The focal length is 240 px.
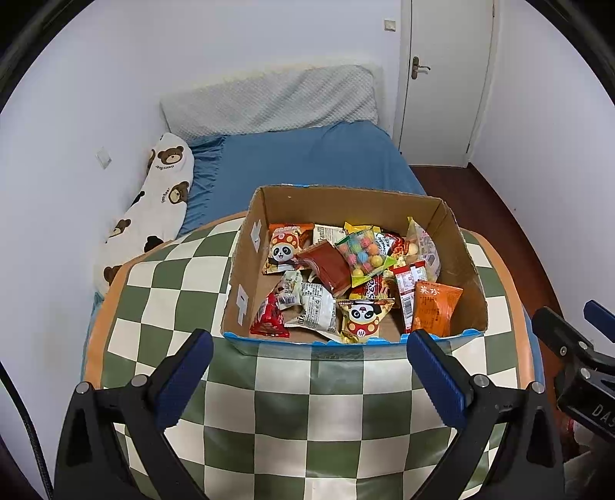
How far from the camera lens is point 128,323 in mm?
350

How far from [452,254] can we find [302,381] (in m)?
0.314

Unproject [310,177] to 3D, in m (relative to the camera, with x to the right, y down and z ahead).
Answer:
(0.023, -0.414, 1.110)

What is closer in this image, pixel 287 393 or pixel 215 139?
pixel 287 393

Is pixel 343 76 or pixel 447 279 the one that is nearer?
pixel 447 279

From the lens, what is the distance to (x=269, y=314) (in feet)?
1.002

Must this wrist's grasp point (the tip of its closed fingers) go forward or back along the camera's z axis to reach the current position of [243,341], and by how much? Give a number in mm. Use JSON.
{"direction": "forward", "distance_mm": 122}

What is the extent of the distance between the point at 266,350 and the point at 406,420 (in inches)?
9.43

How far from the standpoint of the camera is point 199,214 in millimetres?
1040

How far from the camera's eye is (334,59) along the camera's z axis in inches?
43.66

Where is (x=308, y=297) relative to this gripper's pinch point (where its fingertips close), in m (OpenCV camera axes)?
(0.004, 0.016, 0.203)

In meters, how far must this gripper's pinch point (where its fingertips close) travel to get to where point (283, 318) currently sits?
0.212

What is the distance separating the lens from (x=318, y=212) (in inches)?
16.30

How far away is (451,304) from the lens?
0.970ft

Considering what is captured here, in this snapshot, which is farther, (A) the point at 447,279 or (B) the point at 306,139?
(B) the point at 306,139

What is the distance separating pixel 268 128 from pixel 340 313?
1.515 meters

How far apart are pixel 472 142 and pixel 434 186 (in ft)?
2.367

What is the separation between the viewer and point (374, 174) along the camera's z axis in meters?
1.091

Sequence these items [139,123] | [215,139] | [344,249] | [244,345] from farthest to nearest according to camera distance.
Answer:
1. [215,139]
2. [139,123]
3. [344,249]
4. [244,345]

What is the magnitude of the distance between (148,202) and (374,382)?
4.078 ft

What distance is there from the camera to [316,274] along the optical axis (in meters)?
0.367

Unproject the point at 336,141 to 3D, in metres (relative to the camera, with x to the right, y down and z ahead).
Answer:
(0.185, -0.727, 1.293)

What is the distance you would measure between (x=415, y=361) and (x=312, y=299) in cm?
23.7

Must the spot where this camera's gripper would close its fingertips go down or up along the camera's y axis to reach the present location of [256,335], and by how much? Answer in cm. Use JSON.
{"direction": "down", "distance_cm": 7.5}

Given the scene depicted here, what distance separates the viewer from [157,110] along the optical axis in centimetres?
114.5

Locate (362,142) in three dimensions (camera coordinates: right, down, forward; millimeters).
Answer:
(347, -726, 1279)

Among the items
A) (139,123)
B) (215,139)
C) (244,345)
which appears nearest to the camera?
(244,345)
